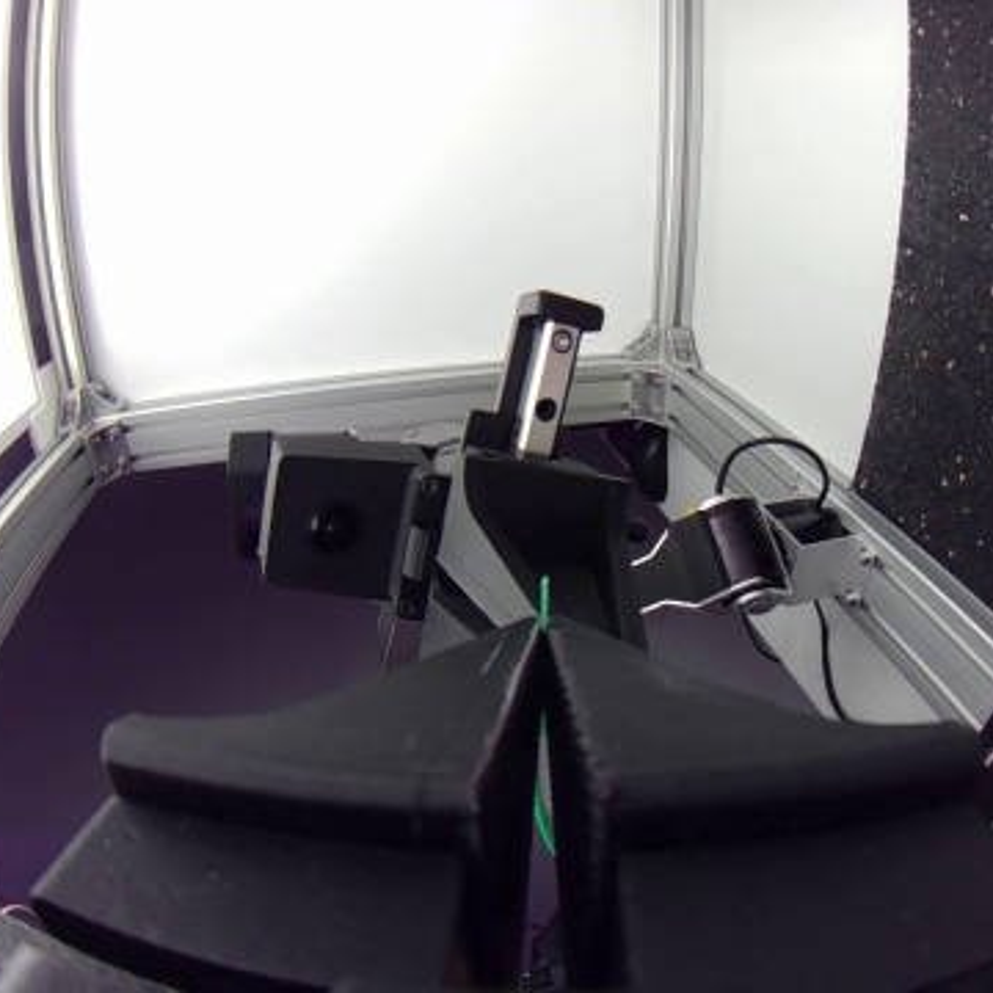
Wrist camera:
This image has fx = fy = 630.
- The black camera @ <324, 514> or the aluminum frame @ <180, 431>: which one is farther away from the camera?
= aluminum frame
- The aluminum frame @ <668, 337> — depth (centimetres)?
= 75.3
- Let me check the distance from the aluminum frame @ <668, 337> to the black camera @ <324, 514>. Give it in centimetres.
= 63.3
